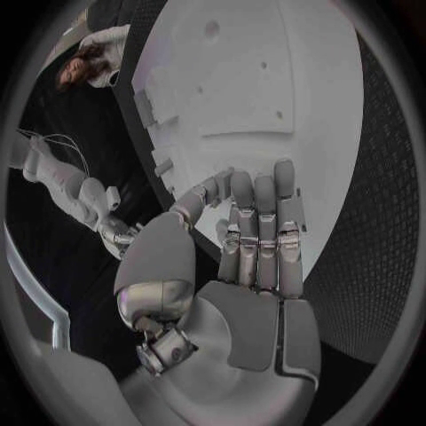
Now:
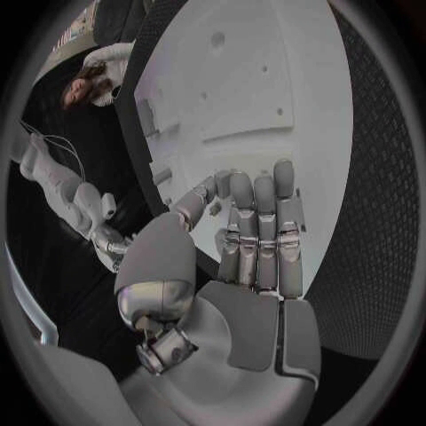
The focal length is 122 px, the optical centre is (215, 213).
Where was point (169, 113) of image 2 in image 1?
[166, 106]
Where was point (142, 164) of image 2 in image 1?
[144, 152]
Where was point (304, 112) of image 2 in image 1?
[308, 116]
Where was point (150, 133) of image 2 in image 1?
[149, 123]
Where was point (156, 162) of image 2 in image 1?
[158, 151]
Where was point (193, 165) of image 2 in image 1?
[193, 157]
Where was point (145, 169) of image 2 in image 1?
[147, 157]
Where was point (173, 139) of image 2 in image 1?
[173, 131]
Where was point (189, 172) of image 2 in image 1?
[190, 164]
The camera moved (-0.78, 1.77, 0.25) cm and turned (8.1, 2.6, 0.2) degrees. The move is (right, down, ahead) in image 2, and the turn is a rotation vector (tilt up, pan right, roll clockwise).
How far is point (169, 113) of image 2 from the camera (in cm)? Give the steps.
In image 1: (166, 106)
Lens distortion: too large to triangulate
Estimated depth ≈ 14.8 cm
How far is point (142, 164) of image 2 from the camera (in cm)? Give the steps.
In image 1: (144, 152)
Lens distortion: too large to triangulate
Estimated depth ≈ 40.1 cm
